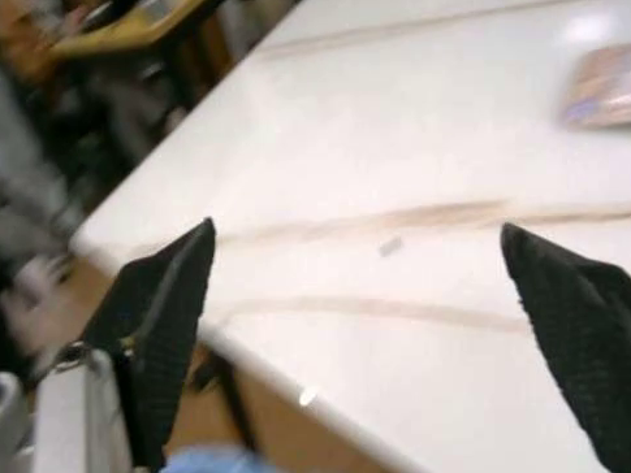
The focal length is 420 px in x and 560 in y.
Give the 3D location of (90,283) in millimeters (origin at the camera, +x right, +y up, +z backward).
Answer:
(-1105, -172, -2029)

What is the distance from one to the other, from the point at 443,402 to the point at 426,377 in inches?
0.71

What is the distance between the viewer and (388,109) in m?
0.493

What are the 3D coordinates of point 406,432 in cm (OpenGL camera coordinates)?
(5.6, -9.1, -26.1)

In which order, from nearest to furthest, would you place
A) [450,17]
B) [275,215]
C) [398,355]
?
[398,355] < [275,215] < [450,17]

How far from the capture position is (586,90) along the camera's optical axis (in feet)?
1.271

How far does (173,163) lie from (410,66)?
351mm

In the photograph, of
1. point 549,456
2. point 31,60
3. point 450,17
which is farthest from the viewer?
point 31,60

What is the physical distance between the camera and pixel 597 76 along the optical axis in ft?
1.287

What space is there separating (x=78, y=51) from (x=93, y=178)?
696mm

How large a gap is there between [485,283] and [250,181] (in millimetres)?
299

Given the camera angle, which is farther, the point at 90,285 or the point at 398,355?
the point at 90,285

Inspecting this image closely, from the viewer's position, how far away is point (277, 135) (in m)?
0.550

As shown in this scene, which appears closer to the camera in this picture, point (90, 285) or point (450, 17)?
point (450, 17)

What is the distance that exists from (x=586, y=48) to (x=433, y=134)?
0.168 m

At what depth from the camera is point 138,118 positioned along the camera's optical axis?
2122 millimetres

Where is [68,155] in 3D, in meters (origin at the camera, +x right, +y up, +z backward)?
(-1.326, 0.328, -2.214)

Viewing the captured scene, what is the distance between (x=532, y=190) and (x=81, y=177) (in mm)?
2433

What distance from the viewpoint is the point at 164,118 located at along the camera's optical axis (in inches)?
82.41

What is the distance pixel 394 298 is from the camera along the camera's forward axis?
1.071 ft

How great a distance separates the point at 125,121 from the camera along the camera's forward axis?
2.144 m

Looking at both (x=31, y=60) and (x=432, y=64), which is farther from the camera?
(x=31, y=60)

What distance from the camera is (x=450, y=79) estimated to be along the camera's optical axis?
48.3 cm
